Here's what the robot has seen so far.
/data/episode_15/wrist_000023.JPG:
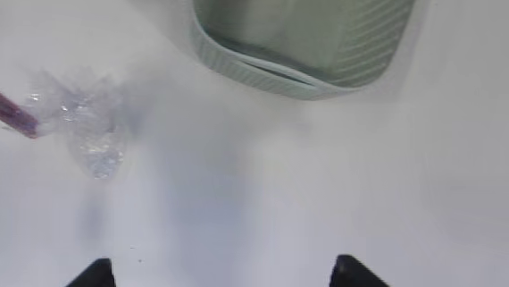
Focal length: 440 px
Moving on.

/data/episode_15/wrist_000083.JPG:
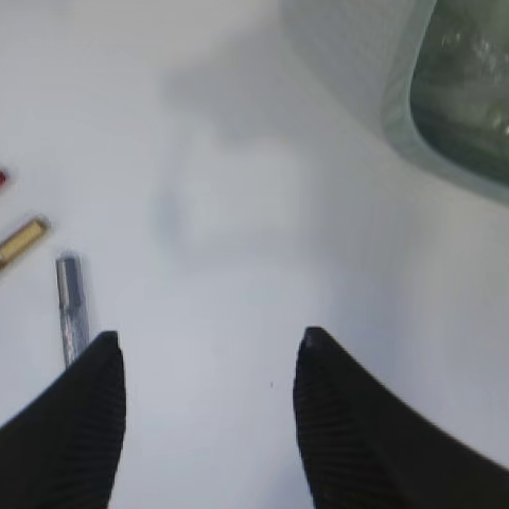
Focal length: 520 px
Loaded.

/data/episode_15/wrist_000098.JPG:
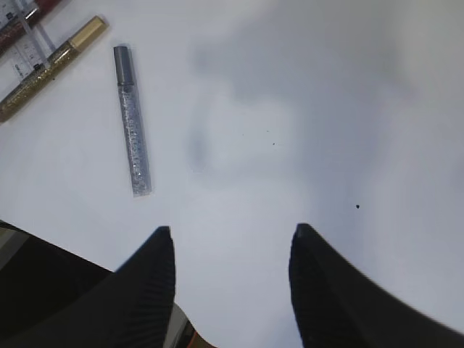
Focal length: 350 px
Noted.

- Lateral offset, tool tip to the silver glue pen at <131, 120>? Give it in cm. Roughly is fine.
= left by 8
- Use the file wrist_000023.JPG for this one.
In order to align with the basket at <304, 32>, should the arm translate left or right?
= right
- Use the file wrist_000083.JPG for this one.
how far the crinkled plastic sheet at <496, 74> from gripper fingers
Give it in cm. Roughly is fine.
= 28
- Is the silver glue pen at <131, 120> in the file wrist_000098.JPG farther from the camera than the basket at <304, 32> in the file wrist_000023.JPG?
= No.
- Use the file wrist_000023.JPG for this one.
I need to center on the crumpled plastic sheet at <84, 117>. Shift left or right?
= left
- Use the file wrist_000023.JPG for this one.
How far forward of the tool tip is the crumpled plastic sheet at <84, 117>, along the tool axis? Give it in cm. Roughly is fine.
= 25
